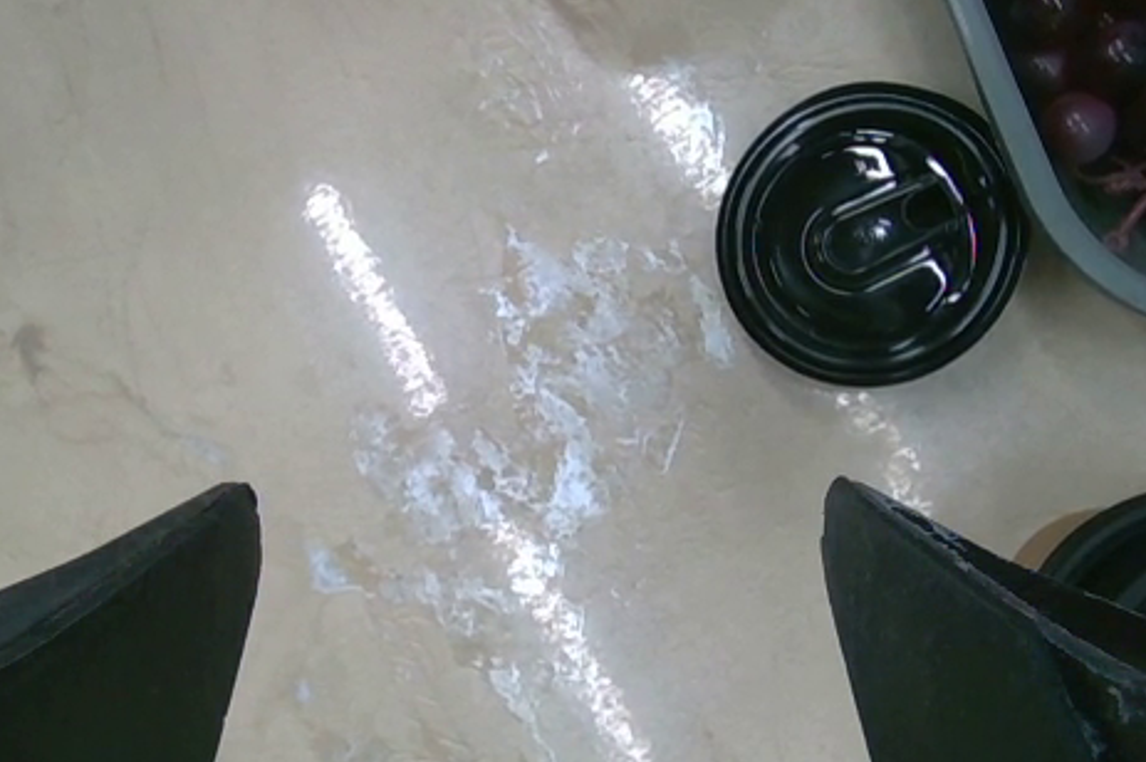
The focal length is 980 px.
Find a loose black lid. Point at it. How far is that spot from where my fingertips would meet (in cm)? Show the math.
Where the fingertips would meet: pixel (537, 503), depth ≈ 14.9 cm
Loose black lid: pixel (874, 233), depth ≈ 30.2 cm
Ahead = object depth - fingertip depth = 30.2 - 14.9 = 15.3 cm
Right of the fingertips ≈ 10.4 cm
Down from the fingertips ≈ -6.5 cm
Straight-line distance = sqrt(ahead^2 + right^2 + down^2) = sqrt(15.3^2 + 10.4^2 + (-6.5)^2) = 19.6 cm
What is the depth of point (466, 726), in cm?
35.3
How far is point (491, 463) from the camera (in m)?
0.354
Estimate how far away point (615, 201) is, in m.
0.346
